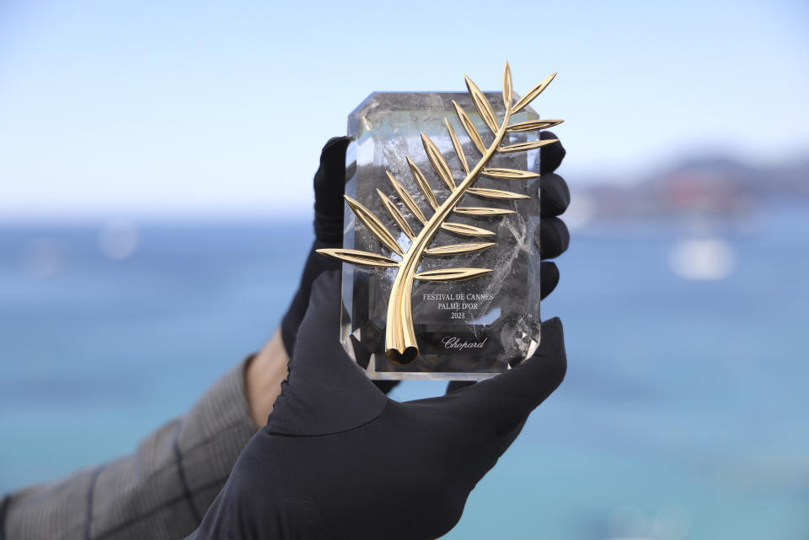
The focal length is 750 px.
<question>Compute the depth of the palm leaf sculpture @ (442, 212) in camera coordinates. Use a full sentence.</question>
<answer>Judging by eye, the palm leaf sculpture @ (442, 212) is 0.308 metres from the camera.</answer>
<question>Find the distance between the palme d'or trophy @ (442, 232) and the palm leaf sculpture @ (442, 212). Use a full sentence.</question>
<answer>The estimated distance from the palm leaf sculpture @ (442, 212) to the palme d'or trophy @ (442, 232) is 0.008 metres.</answer>
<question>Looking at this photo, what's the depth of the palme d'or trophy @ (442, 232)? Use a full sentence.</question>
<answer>The distance from the camera to the palme d'or trophy @ (442, 232) is 0.309 metres.</answer>
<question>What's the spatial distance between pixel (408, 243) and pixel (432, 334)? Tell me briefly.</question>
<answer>The straight-line distance between pixel (408, 243) and pixel (432, 334) is 0.039 metres.</answer>
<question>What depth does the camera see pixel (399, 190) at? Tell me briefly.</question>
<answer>The distance from the camera to pixel (399, 190) is 0.308 metres.</answer>
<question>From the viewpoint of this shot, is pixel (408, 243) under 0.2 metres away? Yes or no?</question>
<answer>no</answer>
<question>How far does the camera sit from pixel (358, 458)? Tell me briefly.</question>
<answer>The range from the camera to pixel (358, 458) is 0.271 metres.</answer>
